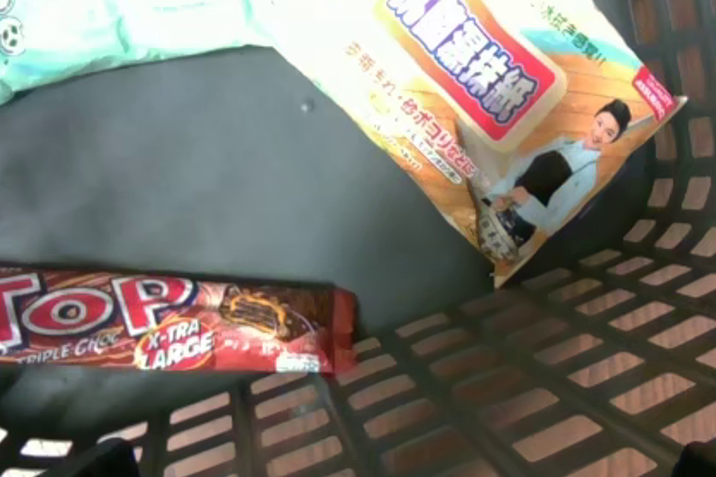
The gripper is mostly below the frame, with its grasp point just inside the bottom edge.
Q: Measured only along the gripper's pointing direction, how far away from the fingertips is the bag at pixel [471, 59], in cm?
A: 20.3 cm
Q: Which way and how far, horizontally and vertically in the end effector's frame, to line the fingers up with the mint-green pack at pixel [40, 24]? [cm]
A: 13.7 cm to the left and 6.5 cm up
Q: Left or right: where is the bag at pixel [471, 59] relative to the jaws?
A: right
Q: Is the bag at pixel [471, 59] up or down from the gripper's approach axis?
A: up
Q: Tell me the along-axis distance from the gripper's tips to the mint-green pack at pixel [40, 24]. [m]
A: 0.159 m
